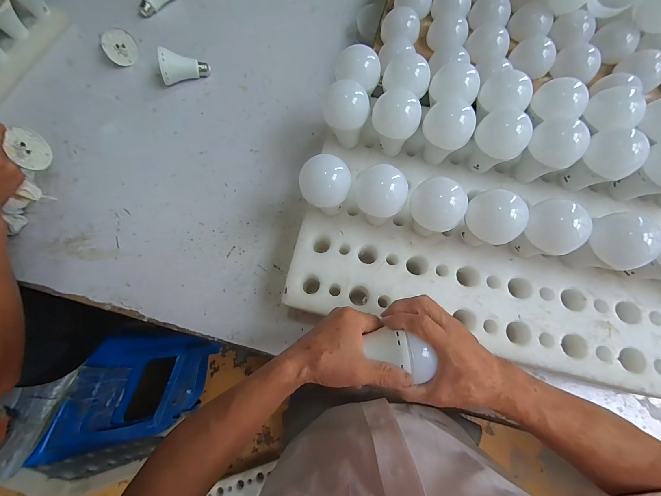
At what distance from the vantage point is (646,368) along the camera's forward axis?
35.7cm

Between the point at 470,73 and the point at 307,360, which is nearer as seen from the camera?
the point at 307,360

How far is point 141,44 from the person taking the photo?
633 millimetres

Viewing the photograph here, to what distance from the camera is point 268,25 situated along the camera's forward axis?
673mm

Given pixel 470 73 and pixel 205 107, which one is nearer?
pixel 470 73

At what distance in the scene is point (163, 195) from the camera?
52.4 centimetres

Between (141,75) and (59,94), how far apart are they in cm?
18.4

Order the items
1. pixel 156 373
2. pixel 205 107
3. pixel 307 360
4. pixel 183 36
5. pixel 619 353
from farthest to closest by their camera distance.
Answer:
pixel 156 373, pixel 183 36, pixel 205 107, pixel 619 353, pixel 307 360

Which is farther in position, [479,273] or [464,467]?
[479,273]

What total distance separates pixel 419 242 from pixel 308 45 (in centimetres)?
53.1

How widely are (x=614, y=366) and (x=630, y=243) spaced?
16.0 cm

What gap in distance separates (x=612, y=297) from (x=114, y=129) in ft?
2.940

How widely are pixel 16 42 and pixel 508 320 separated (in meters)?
1.090

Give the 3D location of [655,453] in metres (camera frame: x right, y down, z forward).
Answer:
(0.305, 0.192, 0.268)

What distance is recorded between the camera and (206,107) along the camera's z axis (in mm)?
591

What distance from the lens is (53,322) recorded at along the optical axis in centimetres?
46.0

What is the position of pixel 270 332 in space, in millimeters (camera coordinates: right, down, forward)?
(-94, 133, 448)

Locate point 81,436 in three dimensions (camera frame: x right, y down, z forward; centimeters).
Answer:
(-56.4, 42.6, 64.7)

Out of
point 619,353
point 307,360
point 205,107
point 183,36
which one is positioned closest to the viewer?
point 307,360

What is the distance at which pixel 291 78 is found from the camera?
61.5 cm

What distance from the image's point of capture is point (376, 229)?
420 millimetres

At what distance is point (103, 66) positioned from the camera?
0.629 metres

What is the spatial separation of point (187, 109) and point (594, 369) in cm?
79.9
